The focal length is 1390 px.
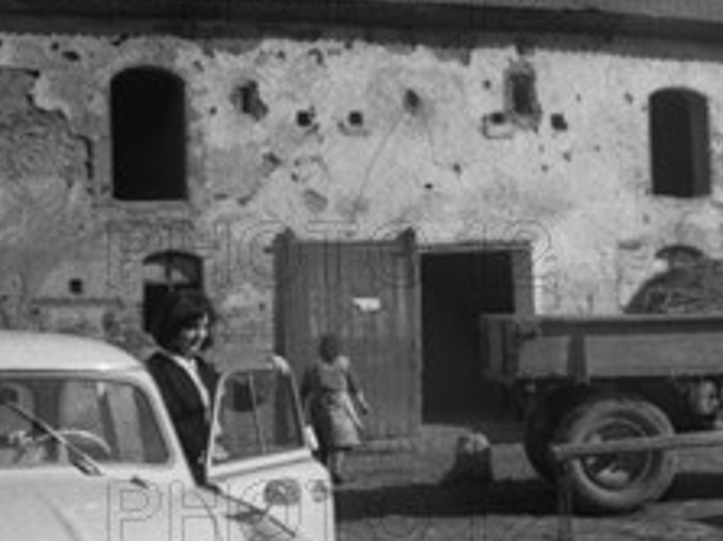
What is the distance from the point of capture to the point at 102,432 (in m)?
5.50

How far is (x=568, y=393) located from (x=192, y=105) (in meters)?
6.77

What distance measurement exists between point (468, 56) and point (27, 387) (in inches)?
456

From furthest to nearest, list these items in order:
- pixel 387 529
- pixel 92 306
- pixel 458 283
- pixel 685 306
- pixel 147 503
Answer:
pixel 458 283, pixel 92 306, pixel 685 306, pixel 387 529, pixel 147 503

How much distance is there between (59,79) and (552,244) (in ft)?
19.6

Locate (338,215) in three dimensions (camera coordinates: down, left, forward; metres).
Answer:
(-0.63, 0.25, 15.91)

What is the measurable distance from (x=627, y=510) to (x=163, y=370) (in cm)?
476

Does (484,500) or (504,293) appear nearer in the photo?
(484,500)

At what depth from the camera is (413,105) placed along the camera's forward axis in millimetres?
16188

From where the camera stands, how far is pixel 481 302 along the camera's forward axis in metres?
18.8

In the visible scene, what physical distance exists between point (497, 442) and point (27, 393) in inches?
425

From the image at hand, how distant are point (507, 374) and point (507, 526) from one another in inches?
44.9

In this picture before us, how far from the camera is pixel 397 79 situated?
1615 centimetres

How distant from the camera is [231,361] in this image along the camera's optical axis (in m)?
6.09

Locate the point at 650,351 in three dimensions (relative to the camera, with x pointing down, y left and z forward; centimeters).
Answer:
(60, -213, 1019)

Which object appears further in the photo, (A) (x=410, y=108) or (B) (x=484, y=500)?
(A) (x=410, y=108)

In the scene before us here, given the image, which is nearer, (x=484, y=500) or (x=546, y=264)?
(x=484, y=500)

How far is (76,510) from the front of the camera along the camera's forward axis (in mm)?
4787

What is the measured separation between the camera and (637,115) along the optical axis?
16.9 m

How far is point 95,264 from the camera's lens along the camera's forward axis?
15.3m

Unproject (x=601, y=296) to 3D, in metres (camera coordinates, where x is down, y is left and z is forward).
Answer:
(0.31, -2.91, 16.73)

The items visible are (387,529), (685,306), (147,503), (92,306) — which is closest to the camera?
(147,503)

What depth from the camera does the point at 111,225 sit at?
1538 centimetres
